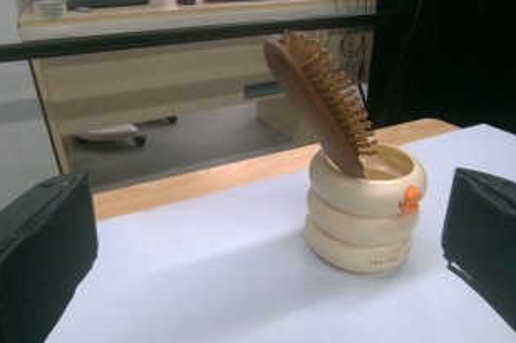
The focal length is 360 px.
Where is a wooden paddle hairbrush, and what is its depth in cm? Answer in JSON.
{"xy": [314, 84], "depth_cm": 25.4}
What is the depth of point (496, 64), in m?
1.342
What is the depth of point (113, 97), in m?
1.396
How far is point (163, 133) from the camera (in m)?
2.144
